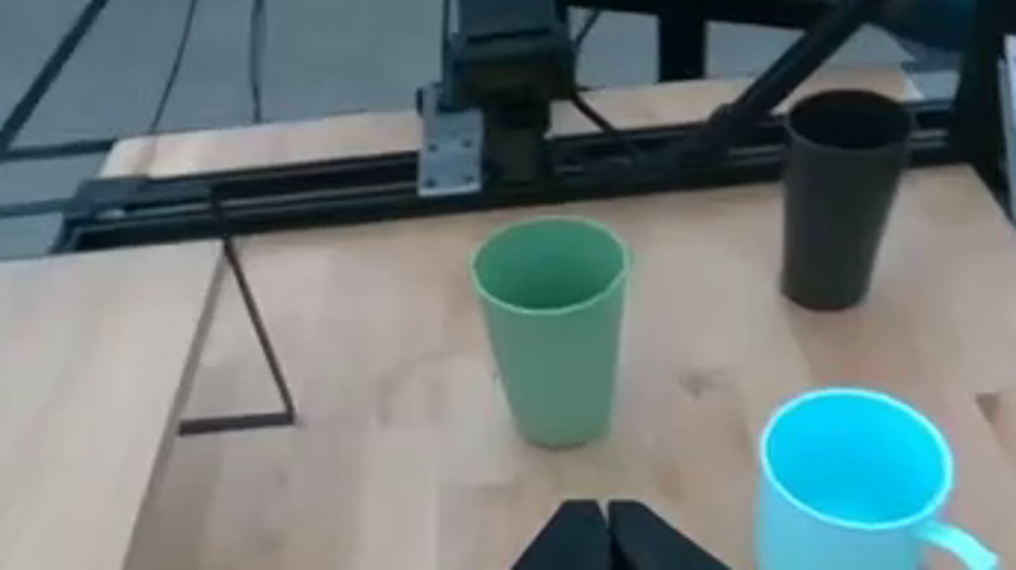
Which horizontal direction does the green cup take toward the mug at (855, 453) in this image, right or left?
Right.
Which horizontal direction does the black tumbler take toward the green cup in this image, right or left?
Left.
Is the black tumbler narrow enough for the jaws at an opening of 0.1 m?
Yes.
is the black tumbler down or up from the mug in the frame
Up.
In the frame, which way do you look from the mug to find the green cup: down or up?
Up.
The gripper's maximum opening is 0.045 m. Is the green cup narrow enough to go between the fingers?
No.
